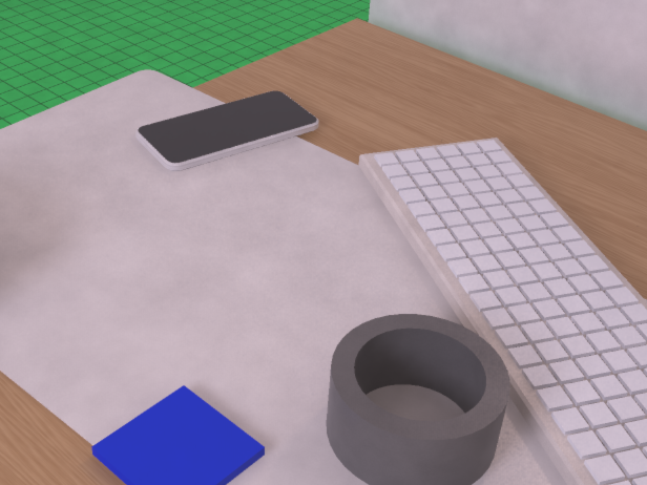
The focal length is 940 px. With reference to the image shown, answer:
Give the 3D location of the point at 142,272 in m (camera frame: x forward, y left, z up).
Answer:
(0.681, 0.132, -0.022)

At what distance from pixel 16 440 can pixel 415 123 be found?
0.485 m

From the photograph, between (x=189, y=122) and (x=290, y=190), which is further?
(x=189, y=122)

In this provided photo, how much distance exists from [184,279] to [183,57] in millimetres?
1930

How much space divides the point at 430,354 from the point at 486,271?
117 millimetres

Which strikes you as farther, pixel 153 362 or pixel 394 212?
pixel 394 212

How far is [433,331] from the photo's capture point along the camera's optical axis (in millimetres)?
575

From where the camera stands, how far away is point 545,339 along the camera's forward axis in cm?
62.3

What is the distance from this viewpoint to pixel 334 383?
53.4cm

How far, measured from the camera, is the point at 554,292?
662mm

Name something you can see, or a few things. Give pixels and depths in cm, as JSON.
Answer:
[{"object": "phone", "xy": [225, 130], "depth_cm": 83.6}, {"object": "keyboard", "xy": [569, 334], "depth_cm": 62.8}, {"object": "tile", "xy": [178, 451], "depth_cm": 54.0}]

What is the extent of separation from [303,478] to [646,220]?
391 millimetres

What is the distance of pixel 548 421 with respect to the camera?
56.7 cm

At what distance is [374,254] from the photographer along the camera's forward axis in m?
0.714

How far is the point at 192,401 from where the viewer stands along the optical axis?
1.877ft

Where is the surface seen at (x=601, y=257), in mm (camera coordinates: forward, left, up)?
(703, -205, -11)

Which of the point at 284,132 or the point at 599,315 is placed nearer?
the point at 599,315

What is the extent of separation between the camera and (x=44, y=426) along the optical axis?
55.9 centimetres
